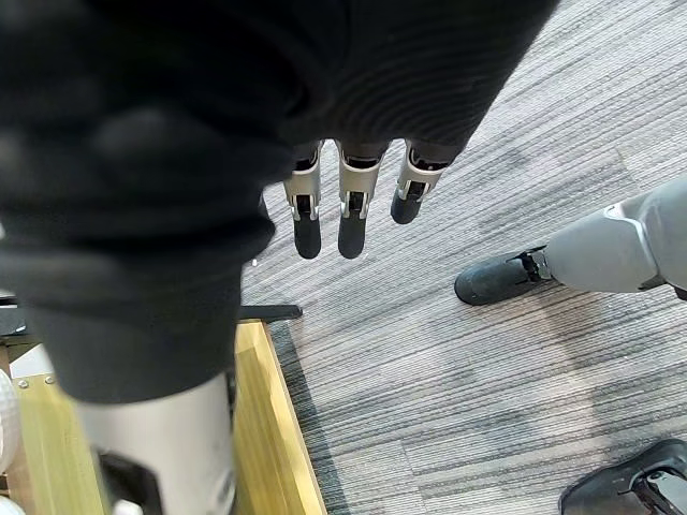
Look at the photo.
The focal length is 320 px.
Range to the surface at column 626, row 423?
approx. 17 in
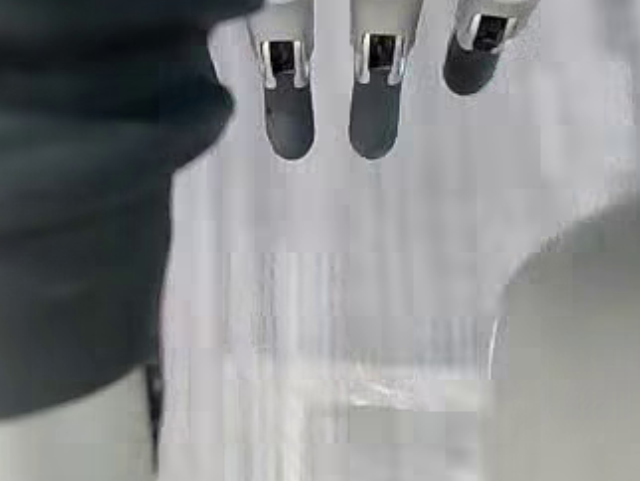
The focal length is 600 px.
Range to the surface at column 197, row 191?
approx. 28 in
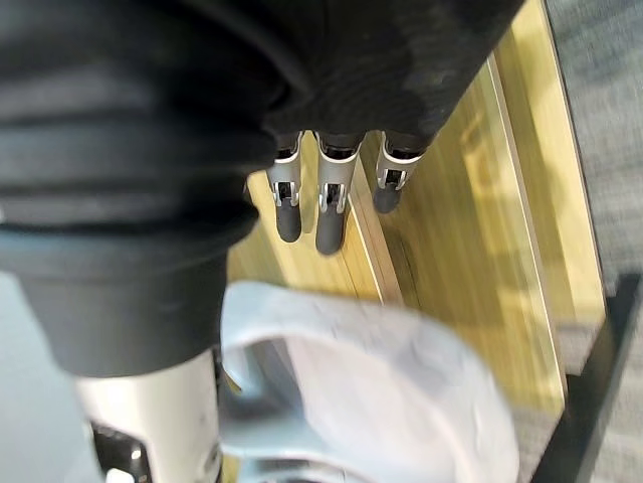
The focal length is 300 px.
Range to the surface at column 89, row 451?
approx. 10 in
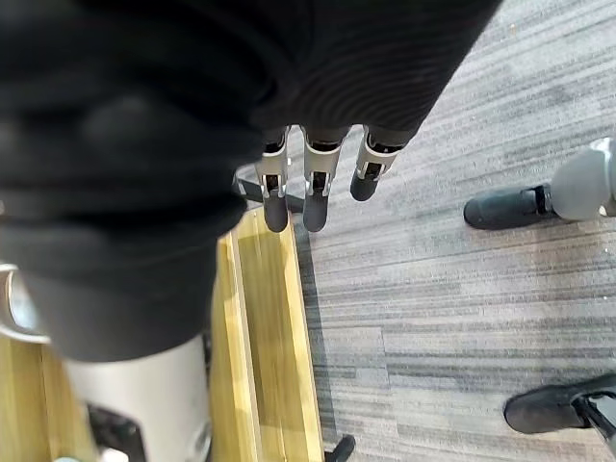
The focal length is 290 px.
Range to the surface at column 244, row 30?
approx. 2 in
